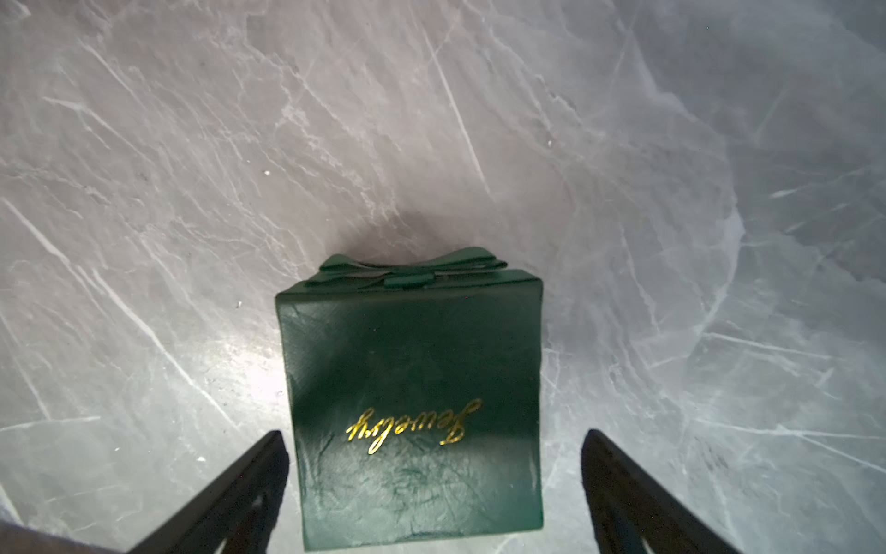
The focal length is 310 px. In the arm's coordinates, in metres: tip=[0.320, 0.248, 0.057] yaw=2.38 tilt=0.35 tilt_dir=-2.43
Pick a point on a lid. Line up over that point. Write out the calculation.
Lid: at (413, 384)
Where the gripper would land: (435, 443)
Gap right in the image: about -0.007 m
Gap up in the image: about 0.018 m
Image right, in the arm's axes = (cos(yaw), sin(yaw)) = (cos(2.38), sin(2.38)) = (-0.724, 0.690)
Image up, in the arm's axes = (-sin(yaw), cos(yaw)) = (-0.690, -0.724)
Move = gap right * image right + gap up * image up = -0.007 * (-0.724, 0.690) + 0.018 * (-0.690, -0.724) = (-0.007, -0.018) m
Goal = tip + move = (0.320, 0.248) + (-0.007, -0.018) = (0.313, 0.230) m
Length of the move = sqrt((-0.007)^2 + (-0.018)^2) = 0.019 m
Lined up already (within 0.02 m)? 0.019 < 0.02, so yes
